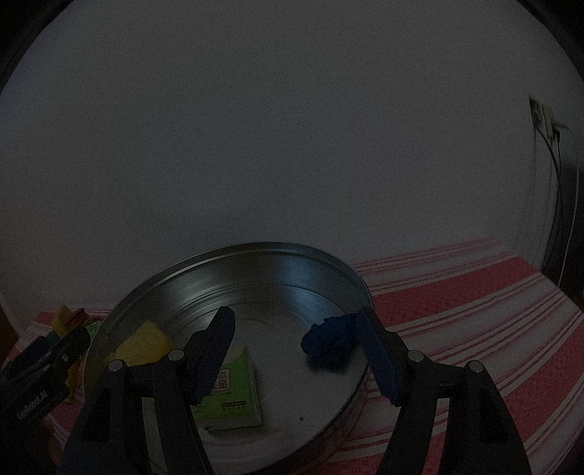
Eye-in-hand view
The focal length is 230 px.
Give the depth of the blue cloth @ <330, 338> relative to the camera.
about 16.0 cm
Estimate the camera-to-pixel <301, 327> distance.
about 20.8 cm
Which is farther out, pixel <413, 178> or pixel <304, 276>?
pixel <413, 178>
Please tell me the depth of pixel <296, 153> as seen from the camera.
about 25.6 cm
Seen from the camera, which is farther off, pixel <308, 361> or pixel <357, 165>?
pixel <357, 165>
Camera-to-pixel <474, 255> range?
about 26.0 cm
